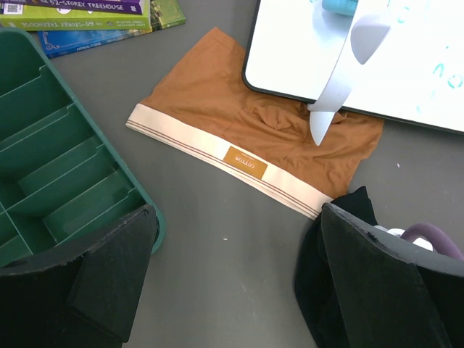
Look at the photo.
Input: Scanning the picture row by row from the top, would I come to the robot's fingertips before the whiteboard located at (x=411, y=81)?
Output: no
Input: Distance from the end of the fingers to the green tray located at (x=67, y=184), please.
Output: about 0.254 m
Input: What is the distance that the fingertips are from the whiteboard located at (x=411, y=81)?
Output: about 0.374 m
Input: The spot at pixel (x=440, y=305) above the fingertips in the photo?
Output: no
